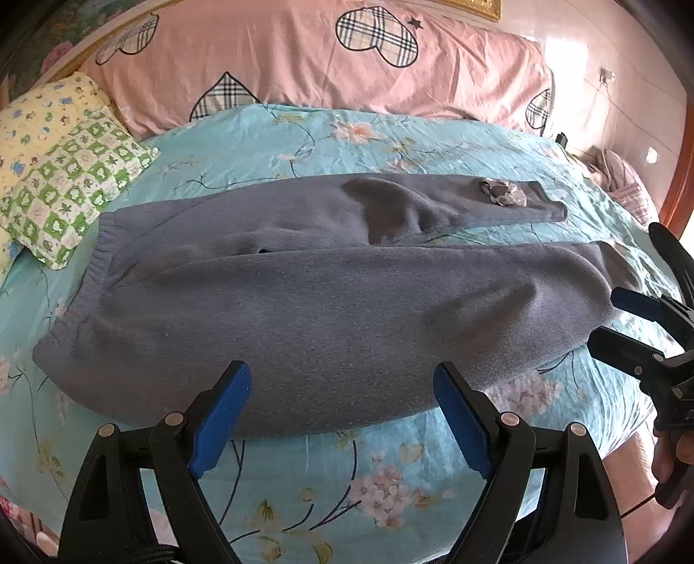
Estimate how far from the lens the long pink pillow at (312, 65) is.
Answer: 18.4 in or so.
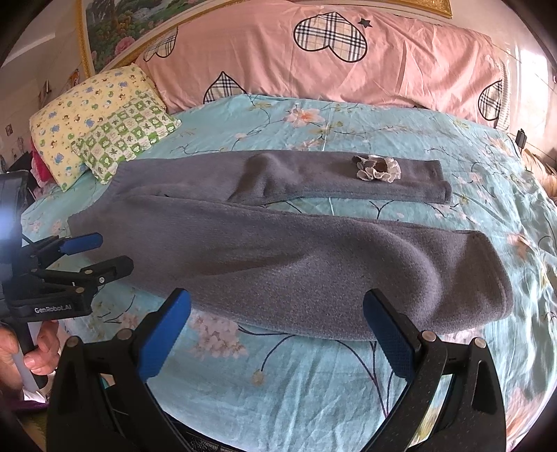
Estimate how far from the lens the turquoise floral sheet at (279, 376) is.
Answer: 4.8 in or so.
